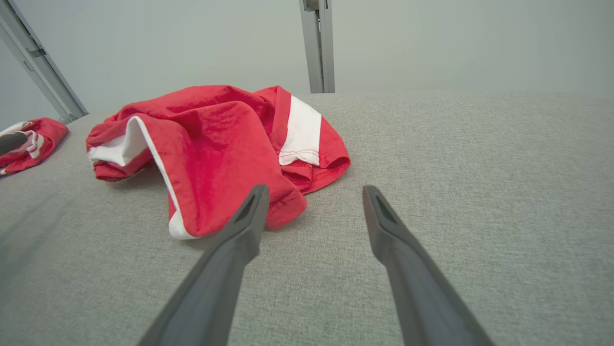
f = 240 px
please estimate depth for the garment at x=216, y=144
0.228 m

please estimate depth for point x=115, y=77
0.793 m

please estimate depth for point x=430, y=153
0.238 m

please estimate depth for point x=248, y=155
0.207 m

please estimate depth for point x=524, y=203
0.183 m

please estimate depth for point x=266, y=37
0.632 m

how about point x=450, y=116, is it farther than 0.1 m from the camera
(yes/no)
Yes

i need the depth for point x=196, y=145
0.229 m

